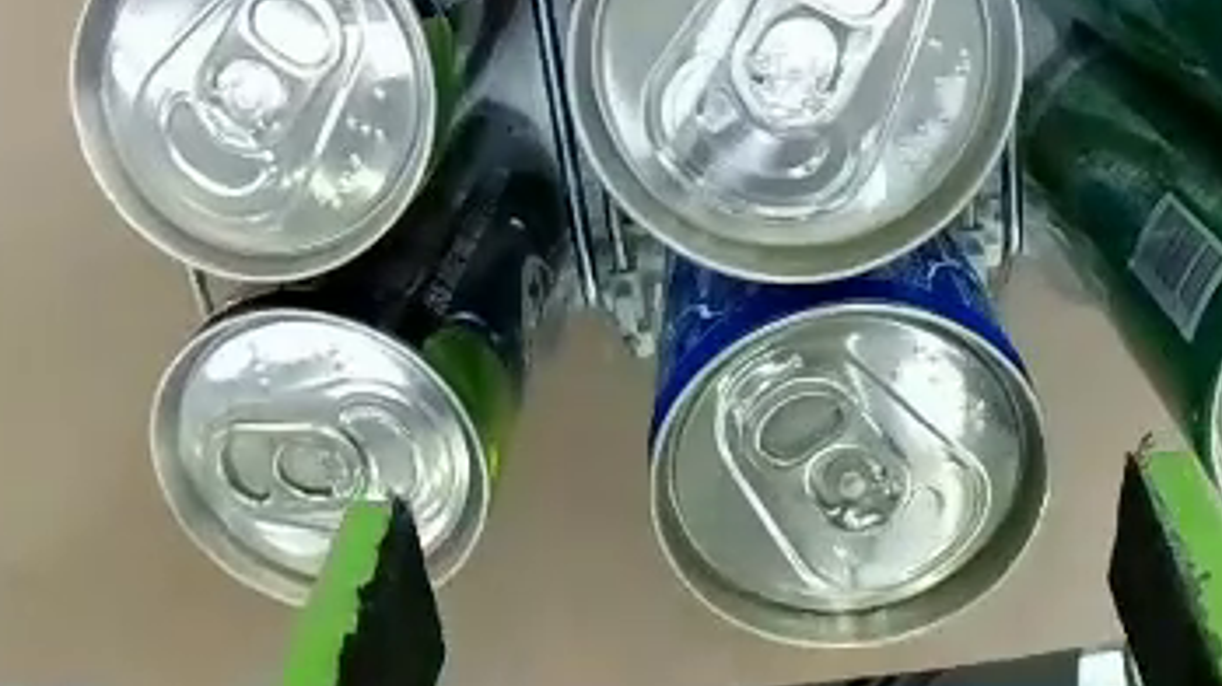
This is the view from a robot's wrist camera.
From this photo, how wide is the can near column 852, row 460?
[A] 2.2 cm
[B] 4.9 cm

B

